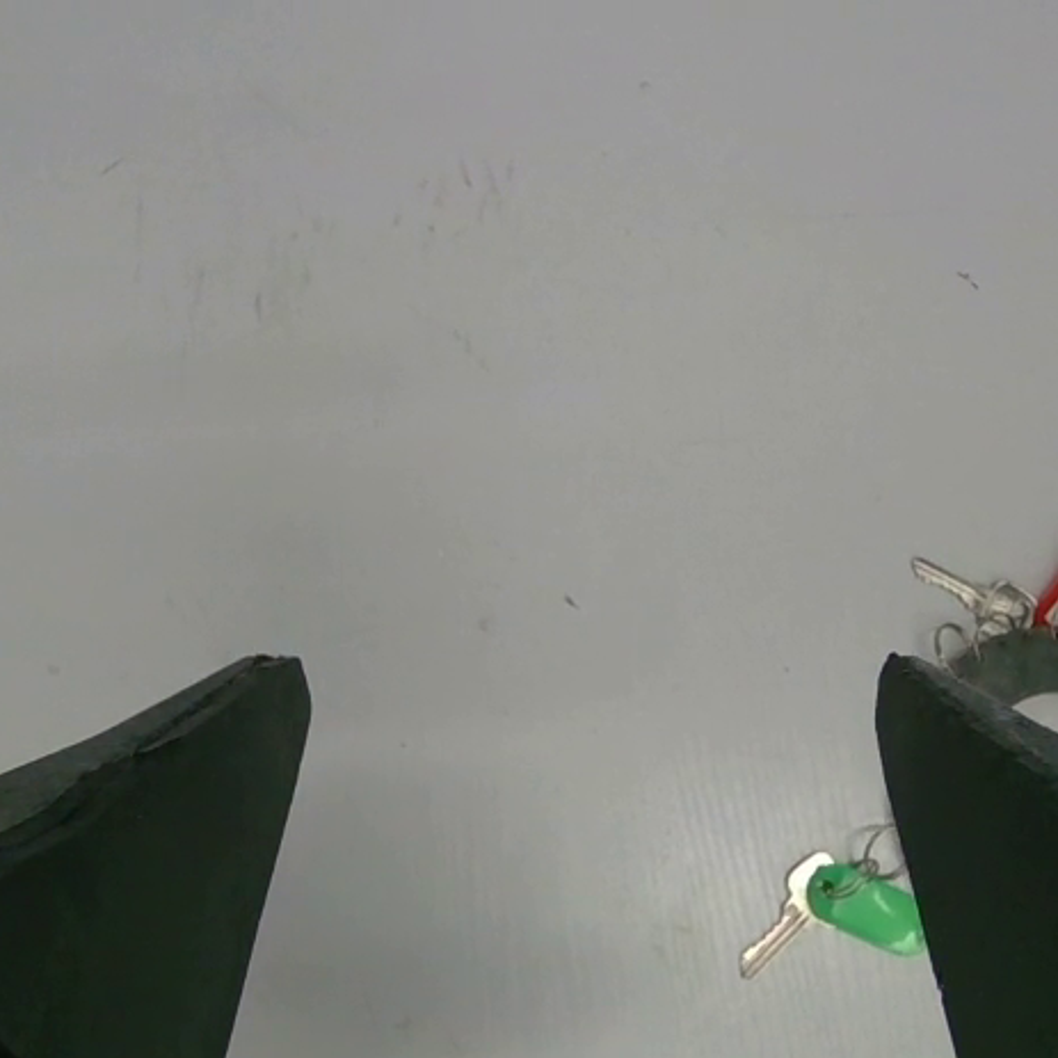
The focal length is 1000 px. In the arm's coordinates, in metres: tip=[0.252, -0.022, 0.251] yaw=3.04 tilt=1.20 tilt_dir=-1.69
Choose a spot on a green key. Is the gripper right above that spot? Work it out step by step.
Green key: pixel (869, 908)
Going straight down, the gripper lands at: (554, 806)
Gap right in the picture ~ 0.116 m
Gap up in the picture ~ -0.035 m
Picture right, in the arm's axes = (cos(yaw), sin(yaw)) = (cos(3.04), sin(3.04)) = (-0.995, 0.101)
Picture up, in the arm's axes = (-sin(yaw), cos(yaw)) = (-0.101, -0.995)
Move = gap right * picture right + gap up * picture up = 0.116 * (-0.995, 0.101) + (-0.035) * (-0.101, -0.995) = (-0.112, 0.047) m
New position = tip + move = (0.252, -0.022) + (-0.112, 0.047) = (0.140, 0.025) m
Length of the move = sqrt((-0.112)**2 + 0.047**2) = 0.121 m
Lined up (within 0.02 m)? 0.121 >= 0.02, so no
